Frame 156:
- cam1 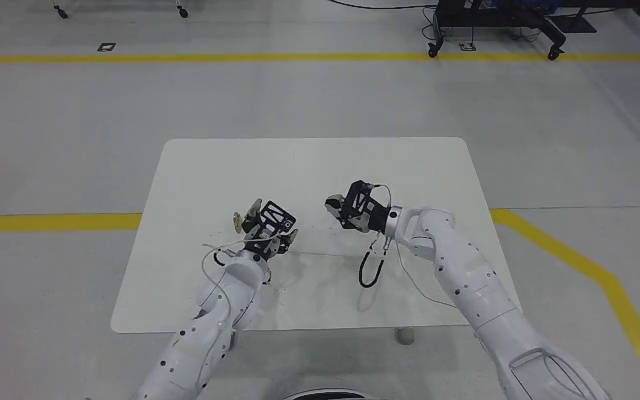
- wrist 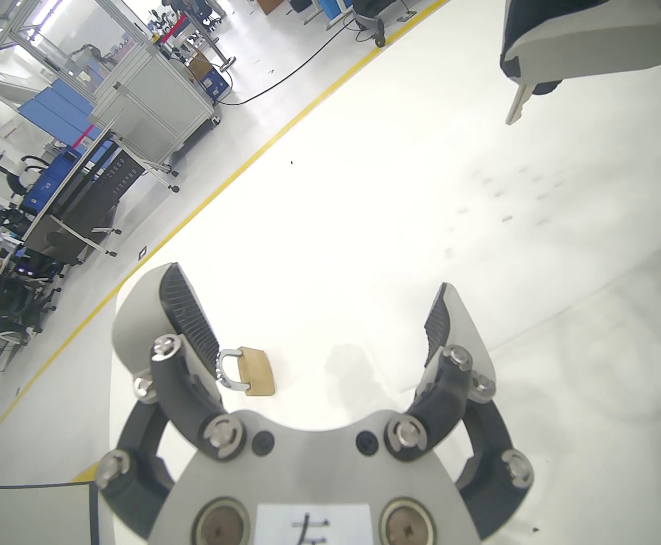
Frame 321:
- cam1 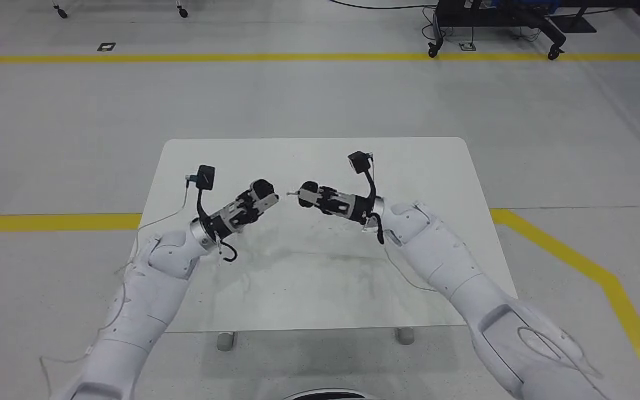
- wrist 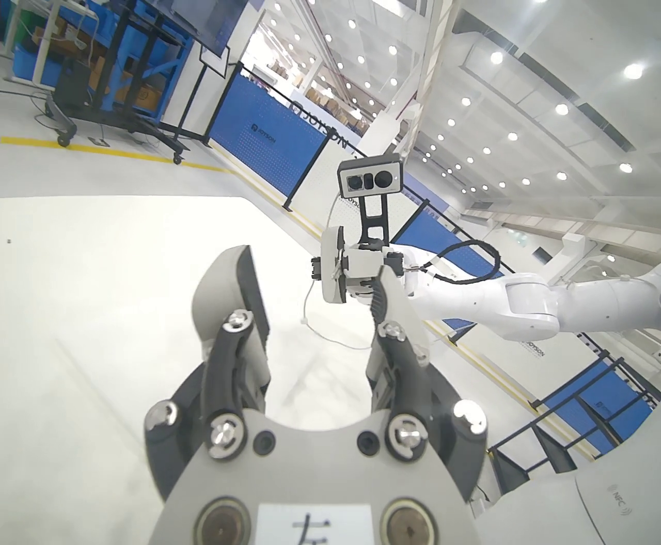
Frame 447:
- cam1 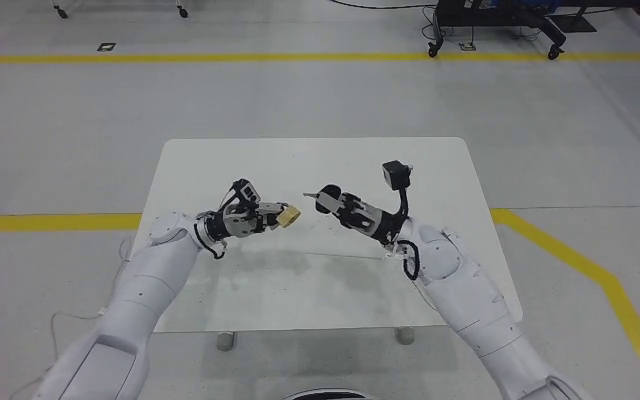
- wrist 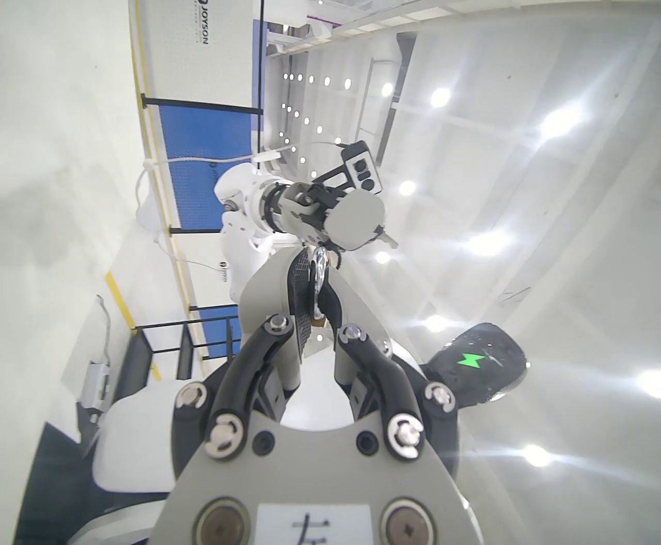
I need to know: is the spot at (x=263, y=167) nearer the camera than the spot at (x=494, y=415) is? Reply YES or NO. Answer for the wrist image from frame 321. NO
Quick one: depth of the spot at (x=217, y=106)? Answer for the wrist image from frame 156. About 9.3 feet
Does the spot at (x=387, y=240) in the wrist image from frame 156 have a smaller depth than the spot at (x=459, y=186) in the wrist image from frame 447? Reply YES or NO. YES
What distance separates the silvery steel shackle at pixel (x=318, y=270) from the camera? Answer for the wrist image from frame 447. About 0.5 feet
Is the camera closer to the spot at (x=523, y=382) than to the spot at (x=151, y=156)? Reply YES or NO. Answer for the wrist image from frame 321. NO
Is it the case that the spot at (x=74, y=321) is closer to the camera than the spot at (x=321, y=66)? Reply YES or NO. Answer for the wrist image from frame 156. NO
